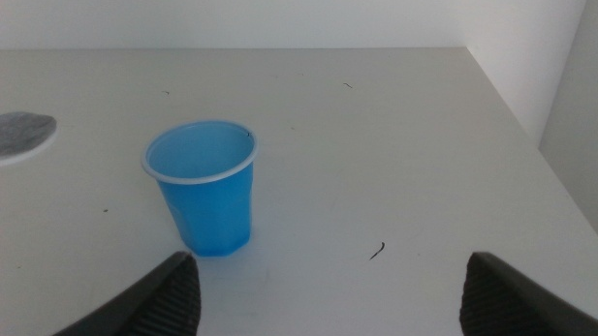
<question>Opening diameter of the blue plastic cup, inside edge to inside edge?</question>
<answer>6.4 cm</answer>
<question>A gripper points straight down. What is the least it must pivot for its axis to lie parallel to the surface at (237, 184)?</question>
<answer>9°</answer>
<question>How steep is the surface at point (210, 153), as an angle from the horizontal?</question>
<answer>80°</answer>
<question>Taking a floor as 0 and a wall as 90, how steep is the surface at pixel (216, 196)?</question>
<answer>81°</answer>
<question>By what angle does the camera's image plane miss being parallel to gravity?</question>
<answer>36°</answer>
